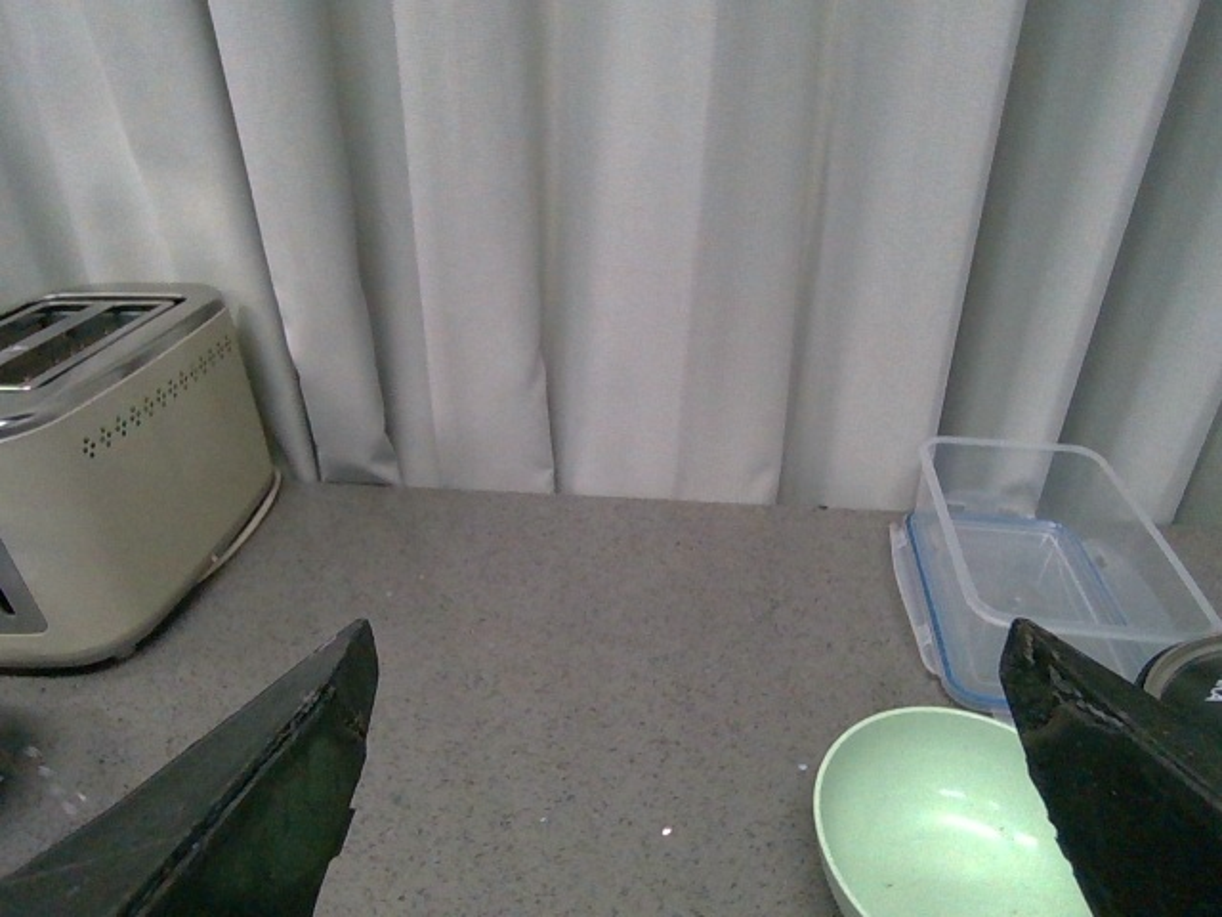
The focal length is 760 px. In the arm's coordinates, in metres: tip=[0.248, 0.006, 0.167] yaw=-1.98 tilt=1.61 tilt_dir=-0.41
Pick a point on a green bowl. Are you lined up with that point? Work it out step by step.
Green bowl: at (946, 828)
Going straight down, the gripper lands: below the image
Offset right in the image ≈ 0.150 m
Offset up in the image ≈ 0.172 m
Image right, in the arm's axes = (cos(yaw), sin(yaw)) = (cos(-1.98), sin(-1.98)) = (-0.398, -0.917)
Image up, in the arm's axes = (-sin(yaw), cos(yaw)) = (0.917, -0.398)
Move = offset right * image right + offset up * image up = 0.150 * (-0.398, -0.917) + 0.172 * (0.917, -0.398) = (0.098, -0.206) m
Goal = tip + move = (0.248, 0.006) + (0.098, -0.206) = (0.346, -0.200) m
Distance to move = sqrt(0.098^2 + (-0.206)^2) = 0.228 m
Lined up (within 0.02 m)? 0.228 >= 0.02, so no
